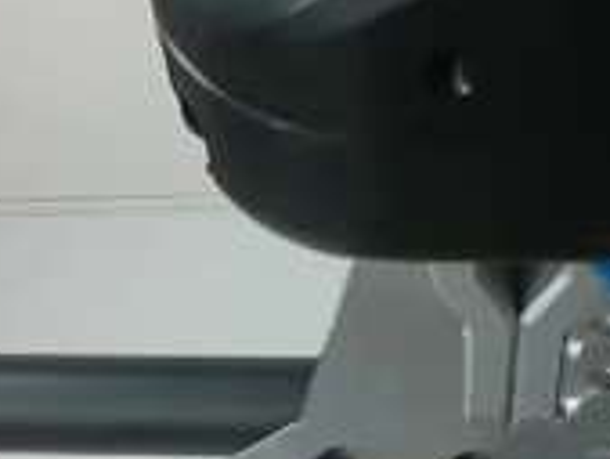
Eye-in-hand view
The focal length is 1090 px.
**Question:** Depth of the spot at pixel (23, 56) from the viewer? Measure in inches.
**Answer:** 61.0 in

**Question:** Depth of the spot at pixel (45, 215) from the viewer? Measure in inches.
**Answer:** 66.5 in

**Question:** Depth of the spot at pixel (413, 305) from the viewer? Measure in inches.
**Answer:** 11.5 in

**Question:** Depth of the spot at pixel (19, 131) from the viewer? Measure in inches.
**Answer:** 63.9 in

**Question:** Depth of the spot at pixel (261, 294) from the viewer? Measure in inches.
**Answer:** 56.9 in

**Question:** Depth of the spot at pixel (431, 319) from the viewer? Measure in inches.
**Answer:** 11.2 in

